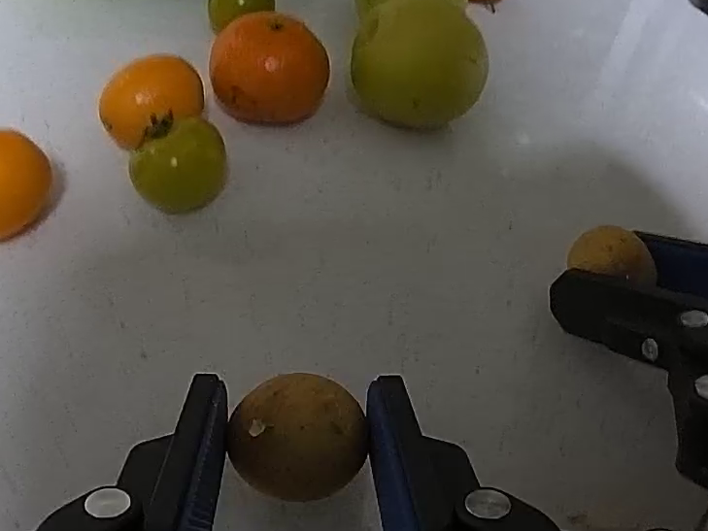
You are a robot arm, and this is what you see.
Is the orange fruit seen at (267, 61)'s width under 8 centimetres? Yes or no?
yes
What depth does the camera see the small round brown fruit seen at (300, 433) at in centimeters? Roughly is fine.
11 centimetres
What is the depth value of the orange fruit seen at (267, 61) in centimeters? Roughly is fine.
19 centimetres
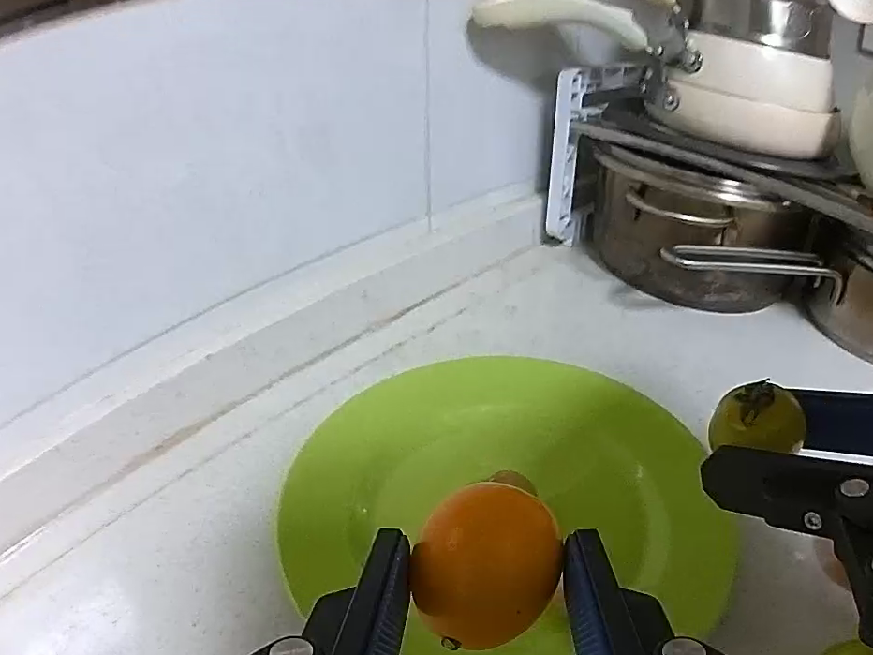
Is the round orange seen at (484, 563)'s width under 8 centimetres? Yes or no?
yes
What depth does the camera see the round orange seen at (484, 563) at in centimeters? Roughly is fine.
11 centimetres
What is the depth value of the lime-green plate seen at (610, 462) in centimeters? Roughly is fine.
31 centimetres
